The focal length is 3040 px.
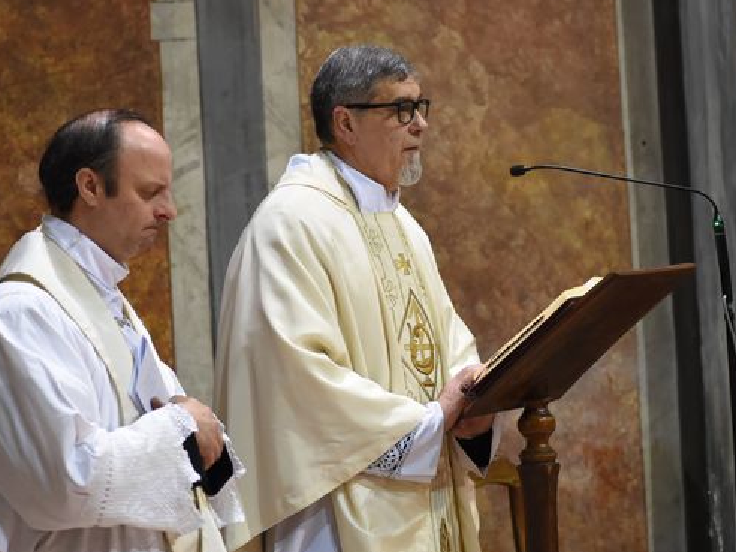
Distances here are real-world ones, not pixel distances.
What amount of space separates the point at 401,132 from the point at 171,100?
262cm

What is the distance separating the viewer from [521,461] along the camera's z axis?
7.40 m

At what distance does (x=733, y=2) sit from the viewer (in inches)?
479

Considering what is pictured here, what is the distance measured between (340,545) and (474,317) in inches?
160

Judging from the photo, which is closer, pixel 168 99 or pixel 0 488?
pixel 0 488

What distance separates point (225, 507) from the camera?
20.9 feet

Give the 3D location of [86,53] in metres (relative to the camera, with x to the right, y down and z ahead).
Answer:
(-0.99, -0.78, 10.69)

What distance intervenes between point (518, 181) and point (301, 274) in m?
4.22

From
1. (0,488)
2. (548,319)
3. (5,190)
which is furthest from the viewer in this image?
(5,190)

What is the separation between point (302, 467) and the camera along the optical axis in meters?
7.63

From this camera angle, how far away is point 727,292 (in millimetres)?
8703

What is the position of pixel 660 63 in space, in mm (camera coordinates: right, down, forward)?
(1181, -858, 12261)

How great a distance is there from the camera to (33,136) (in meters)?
10.5

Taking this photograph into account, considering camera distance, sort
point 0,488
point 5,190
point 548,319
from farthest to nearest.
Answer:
1. point 5,190
2. point 548,319
3. point 0,488

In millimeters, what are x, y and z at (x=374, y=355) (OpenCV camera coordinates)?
(18, 209, 8009)

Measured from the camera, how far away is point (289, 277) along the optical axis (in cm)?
781

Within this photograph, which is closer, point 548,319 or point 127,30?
point 548,319

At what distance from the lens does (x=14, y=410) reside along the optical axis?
5.43m

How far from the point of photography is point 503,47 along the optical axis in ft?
39.1

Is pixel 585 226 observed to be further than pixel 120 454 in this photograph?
Yes

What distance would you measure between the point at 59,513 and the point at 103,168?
3.02 ft

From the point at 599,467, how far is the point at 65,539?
6661 millimetres

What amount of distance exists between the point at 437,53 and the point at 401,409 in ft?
13.9
